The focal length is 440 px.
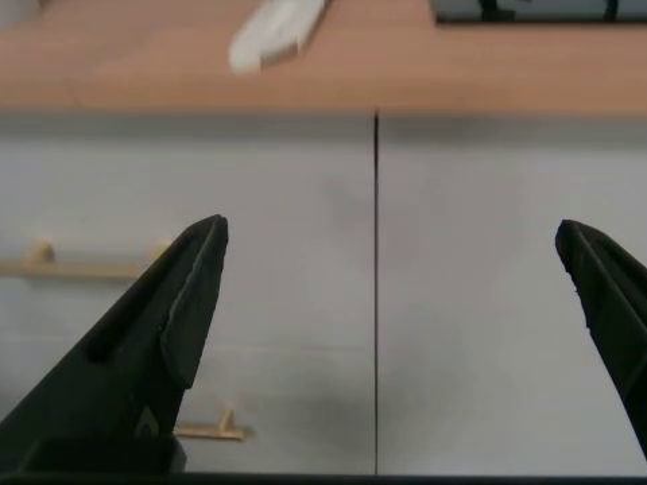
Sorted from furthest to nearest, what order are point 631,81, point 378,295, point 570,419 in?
point 570,419, point 378,295, point 631,81

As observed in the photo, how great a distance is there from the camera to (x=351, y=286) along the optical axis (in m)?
0.33

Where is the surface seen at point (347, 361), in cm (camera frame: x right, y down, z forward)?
(2.2, 10.9, 40.8)

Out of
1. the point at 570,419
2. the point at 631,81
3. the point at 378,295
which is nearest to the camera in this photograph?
the point at 631,81

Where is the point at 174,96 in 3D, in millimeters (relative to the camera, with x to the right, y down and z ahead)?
(-74, -74, 230)

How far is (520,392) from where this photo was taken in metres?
0.42

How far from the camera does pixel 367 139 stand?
239mm

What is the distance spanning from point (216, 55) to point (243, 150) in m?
0.05

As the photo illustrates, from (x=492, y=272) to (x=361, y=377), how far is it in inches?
7.30

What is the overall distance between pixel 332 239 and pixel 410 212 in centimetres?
5.6

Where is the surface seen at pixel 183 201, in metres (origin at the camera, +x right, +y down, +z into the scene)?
(-0.087, -0.026, 0.288)

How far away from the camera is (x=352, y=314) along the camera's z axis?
1.167 feet

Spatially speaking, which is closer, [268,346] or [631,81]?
[631,81]

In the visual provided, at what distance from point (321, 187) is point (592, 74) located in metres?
0.15

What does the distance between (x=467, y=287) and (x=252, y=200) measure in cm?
16.5

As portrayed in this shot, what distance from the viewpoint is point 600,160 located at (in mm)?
229

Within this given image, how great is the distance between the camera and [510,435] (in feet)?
1.62

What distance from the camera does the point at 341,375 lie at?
1.402ft

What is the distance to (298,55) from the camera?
0.758ft

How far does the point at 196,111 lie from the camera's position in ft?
0.77

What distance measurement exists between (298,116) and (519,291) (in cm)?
20.5

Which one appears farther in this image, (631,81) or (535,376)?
(535,376)
